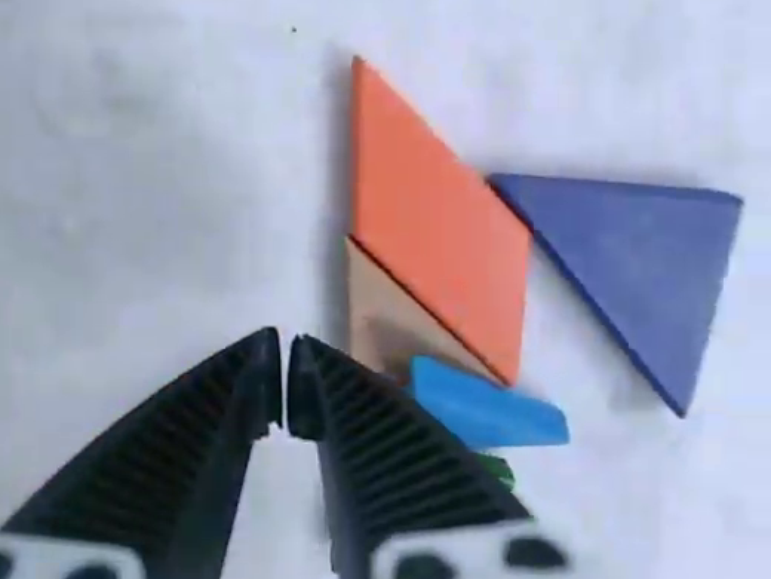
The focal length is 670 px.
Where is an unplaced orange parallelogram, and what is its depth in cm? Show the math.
Pixel: (436, 227)
Opposite edges: (386, 269), (480, 176)
Size in pixels = √((480 - 386)² + (269 - 176)²) = 132 px
Physical size ≈ 2.5 cm
Distance from the camera = focal length × physical size / size in pixels = 670 × 2.5 / 132 = 12.7 cm
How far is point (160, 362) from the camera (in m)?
0.151
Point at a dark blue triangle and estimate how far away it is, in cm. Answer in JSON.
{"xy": [644, 250], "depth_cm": 13.0}
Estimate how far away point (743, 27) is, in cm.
12.3
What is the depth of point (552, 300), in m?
0.142
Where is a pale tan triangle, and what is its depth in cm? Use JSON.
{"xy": [393, 331], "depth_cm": 14.0}
